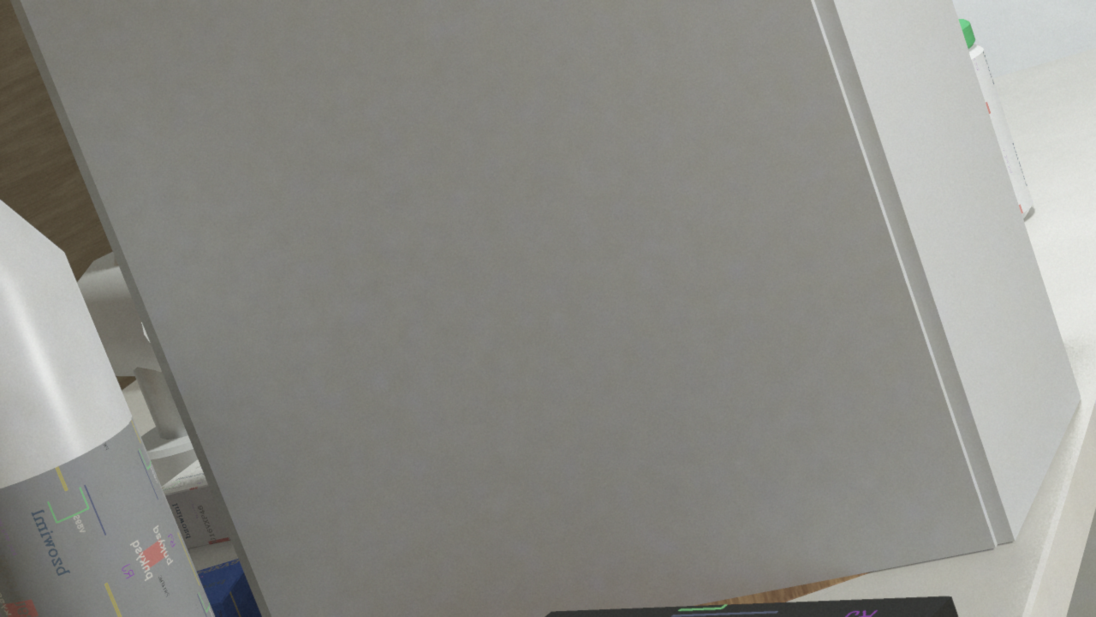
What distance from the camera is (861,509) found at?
3.309 ft

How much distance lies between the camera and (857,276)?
97.5cm

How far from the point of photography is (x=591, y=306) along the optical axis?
102.2 cm

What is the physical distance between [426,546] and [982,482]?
25.5 centimetres

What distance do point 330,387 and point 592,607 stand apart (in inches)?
5.94

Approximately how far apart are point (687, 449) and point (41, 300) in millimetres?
278

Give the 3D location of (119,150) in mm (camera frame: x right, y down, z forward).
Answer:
(-190, -70, 1081)

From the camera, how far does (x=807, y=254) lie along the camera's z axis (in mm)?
979

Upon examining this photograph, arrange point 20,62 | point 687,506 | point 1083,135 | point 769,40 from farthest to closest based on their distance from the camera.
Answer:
point 20,62
point 1083,135
point 687,506
point 769,40

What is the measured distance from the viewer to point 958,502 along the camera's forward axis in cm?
99.2

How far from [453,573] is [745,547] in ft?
0.458

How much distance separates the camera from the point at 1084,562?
6.791 feet

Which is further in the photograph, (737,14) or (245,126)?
(245,126)

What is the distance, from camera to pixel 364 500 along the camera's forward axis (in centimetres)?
109.6

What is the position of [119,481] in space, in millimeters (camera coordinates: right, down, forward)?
(-182, 73, 1039)

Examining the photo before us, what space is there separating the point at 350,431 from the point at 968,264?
28.1 centimetres

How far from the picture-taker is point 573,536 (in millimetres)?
1063

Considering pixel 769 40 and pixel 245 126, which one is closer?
pixel 769 40

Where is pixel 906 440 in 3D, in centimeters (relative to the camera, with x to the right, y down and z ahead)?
(14.5, 5.4, 99.1)

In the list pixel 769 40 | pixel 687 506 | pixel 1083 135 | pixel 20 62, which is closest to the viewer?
pixel 769 40

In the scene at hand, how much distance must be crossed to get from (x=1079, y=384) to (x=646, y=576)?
244mm

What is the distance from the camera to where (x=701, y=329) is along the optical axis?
1008mm

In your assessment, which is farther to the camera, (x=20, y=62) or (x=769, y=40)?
(x=20, y=62)
